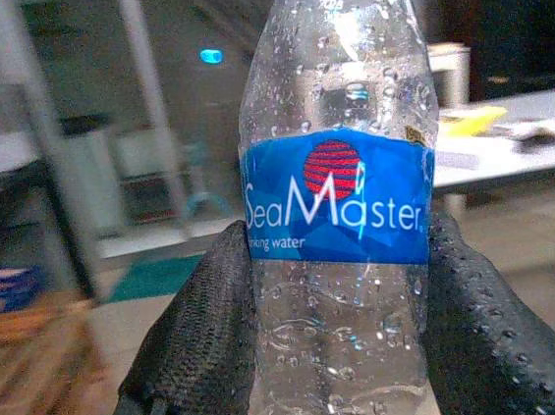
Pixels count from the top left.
<question>The blue label at (337, 195): how wide? Give it in millimetres. Just the number.</question>
<answer>25</answer>
<question>The blue label at (337, 195), length end to end? Give it in millimetres. Just the number.</question>
<answer>39</answer>
